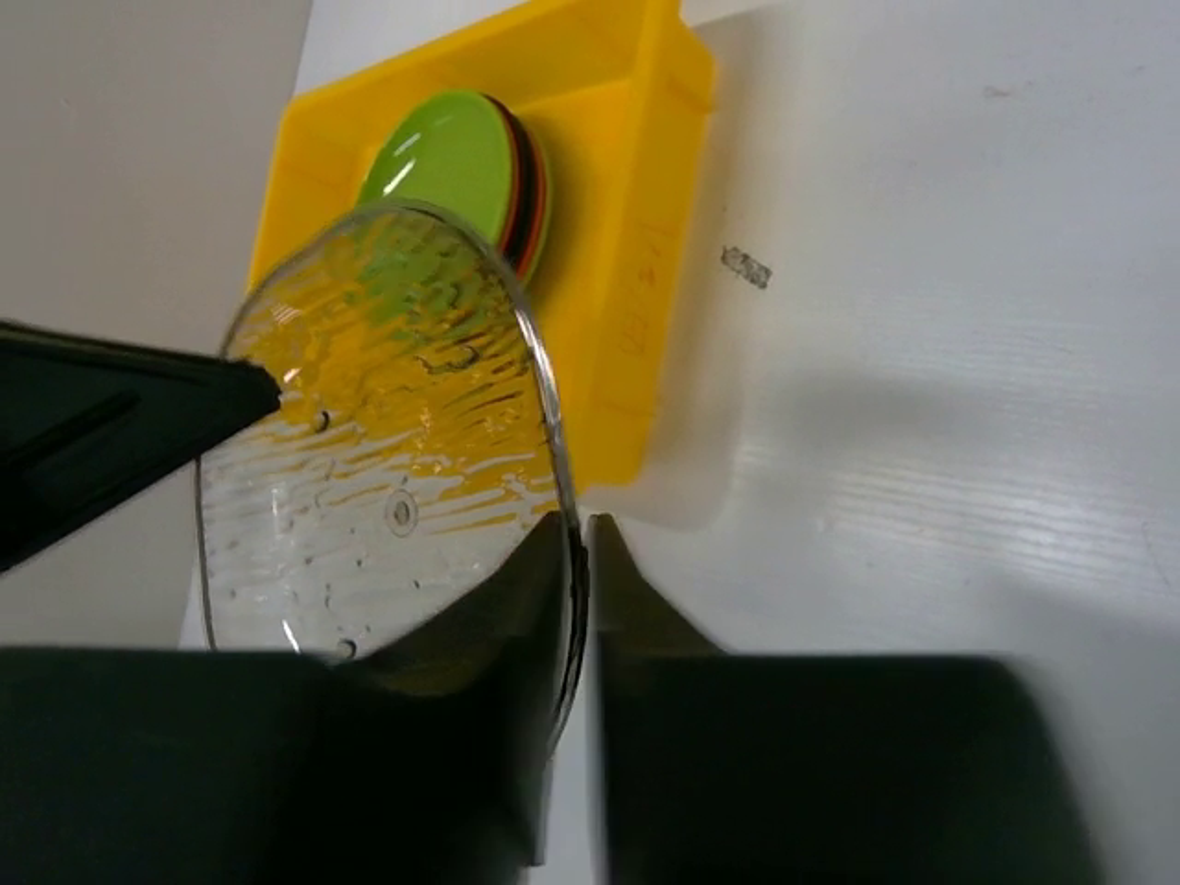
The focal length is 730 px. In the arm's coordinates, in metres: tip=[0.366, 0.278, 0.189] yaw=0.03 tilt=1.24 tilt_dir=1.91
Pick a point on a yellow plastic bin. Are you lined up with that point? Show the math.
Yellow plastic bin: pixel (609, 78)
Going straight down, the gripper lands at: (889, 571)
Gap right in the image ≈ -0.121 m
Gap up in the image ≈ 0.272 m
Image right, in the arm's axes = (cos(yaw), sin(yaw)) = (cos(0.03), sin(0.03)) = (1.000, 0.030)
Image up, in the arm's axes = (-sin(yaw), cos(yaw)) = (-0.030, 1.000)
Move = gap right × image right + gap up × image up = -0.121 × (1.000, 0.030) + 0.272 × (-0.030, 1.000) = (-0.129, 0.268) m
Target = tip + move = (0.366, 0.278) + (-0.129, 0.268) = (0.237, 0.546) m
Length of the move = √((-0.129)² + 0.268²) = 0.297 m
Lined up (within 0.02 m)? 0.297 ≥ 0.02, so no
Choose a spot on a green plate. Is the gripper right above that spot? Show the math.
Green plate: pixel (448, 155)
Going straight down, the gripper lands at: (889, 571)
Gap right in the image ≈ -0.207 m
Gap up in the image ≈ 0.240 m
Image right, in the arm's axes = (cos(yaw), sin(yaw)) = (cos(0.03), sin(0.03)) = (1.000, 0.030)
Image up, in the arm's axes = (-sin(yaw), cos(yaw)) = (-0.030, 1.000)
Move = gap right × image right + gap up × image up = -0.207 × (1.000, 0.030) + 0.240 × (-0.030, 1.000) = (-0.214, 0.234) m
Target = tip + move = (0.366, 0.278) + (-0.214, 0.234) = (0.152, 0.512) m
Length of the move = √((-0.214)² + 0.234²) = 0.317 m
Lined up (within 0.02 m)? 0.317 ≥ 0.02, so no
